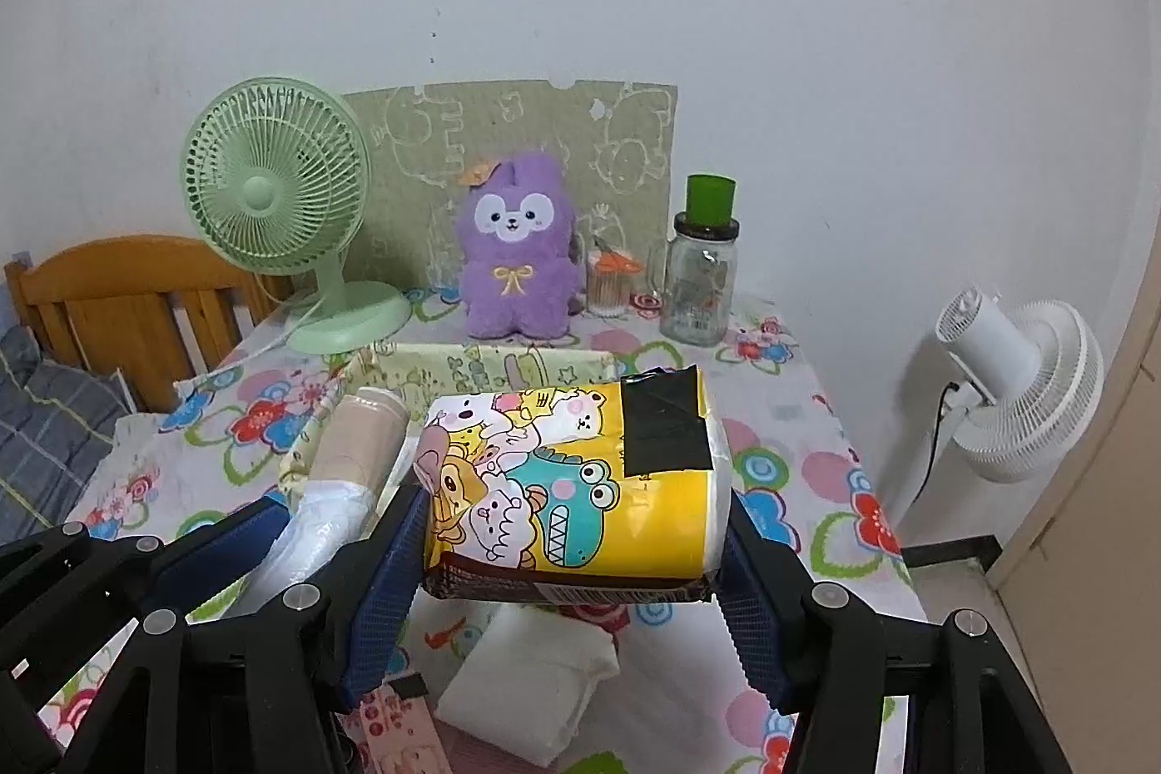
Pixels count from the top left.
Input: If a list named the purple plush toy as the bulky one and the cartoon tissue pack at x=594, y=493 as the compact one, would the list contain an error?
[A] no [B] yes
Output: [A] no
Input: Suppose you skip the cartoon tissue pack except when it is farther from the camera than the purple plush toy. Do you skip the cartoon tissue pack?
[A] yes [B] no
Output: [A] yes
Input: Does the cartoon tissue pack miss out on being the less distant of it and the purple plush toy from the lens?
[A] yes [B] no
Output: [B] no
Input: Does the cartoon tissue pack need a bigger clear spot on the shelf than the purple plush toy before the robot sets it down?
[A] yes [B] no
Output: [B] no
